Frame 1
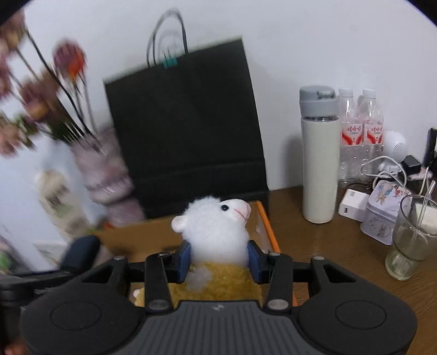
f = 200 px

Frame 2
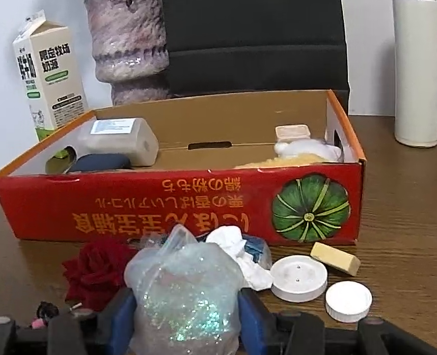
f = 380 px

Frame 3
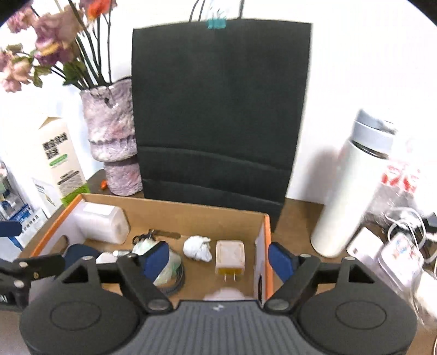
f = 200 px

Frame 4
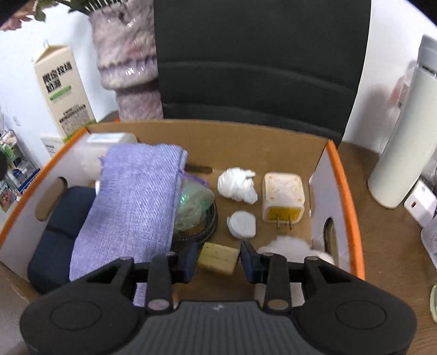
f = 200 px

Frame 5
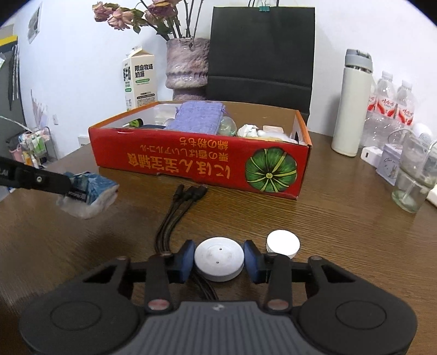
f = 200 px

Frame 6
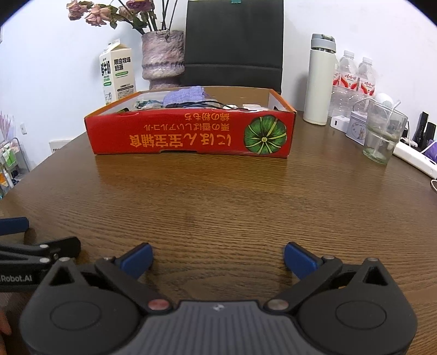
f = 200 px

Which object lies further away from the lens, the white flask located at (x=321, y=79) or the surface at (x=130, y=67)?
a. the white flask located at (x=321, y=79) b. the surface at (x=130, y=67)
b
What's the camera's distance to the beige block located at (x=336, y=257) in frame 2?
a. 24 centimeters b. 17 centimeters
a
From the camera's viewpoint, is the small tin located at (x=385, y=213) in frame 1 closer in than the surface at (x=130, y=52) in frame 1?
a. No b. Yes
b
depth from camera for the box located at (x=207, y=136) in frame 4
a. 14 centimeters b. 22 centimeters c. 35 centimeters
b
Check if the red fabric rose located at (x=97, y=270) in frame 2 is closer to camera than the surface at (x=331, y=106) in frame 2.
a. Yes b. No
a
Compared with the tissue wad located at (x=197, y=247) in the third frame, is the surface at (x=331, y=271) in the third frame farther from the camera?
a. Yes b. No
b
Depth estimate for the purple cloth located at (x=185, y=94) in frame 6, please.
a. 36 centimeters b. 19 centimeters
a
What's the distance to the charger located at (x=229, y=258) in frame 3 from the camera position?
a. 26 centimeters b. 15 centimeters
a
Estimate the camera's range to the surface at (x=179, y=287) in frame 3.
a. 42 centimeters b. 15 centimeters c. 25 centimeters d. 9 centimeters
c
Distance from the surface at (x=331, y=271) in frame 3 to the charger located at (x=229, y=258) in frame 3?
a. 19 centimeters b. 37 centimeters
a
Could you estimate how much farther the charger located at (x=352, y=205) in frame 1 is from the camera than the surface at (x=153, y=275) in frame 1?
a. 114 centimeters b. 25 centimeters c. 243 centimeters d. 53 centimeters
b
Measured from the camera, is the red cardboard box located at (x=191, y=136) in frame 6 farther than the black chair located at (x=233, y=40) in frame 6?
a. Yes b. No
b
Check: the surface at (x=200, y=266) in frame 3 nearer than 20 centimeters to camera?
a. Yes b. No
b
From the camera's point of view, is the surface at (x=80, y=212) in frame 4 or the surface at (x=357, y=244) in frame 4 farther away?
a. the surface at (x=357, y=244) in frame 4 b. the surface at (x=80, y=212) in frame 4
b
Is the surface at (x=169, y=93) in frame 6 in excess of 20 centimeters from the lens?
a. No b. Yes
b
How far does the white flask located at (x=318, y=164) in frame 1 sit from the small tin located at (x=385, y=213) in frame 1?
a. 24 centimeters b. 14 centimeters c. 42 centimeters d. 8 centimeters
b
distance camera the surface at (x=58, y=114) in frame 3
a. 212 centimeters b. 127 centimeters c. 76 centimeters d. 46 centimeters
d
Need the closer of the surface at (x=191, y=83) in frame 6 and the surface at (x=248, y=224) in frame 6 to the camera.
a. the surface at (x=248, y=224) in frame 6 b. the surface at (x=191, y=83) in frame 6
a
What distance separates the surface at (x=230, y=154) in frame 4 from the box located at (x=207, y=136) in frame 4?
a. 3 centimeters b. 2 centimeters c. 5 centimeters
a
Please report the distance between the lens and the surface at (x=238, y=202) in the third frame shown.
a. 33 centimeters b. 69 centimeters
a
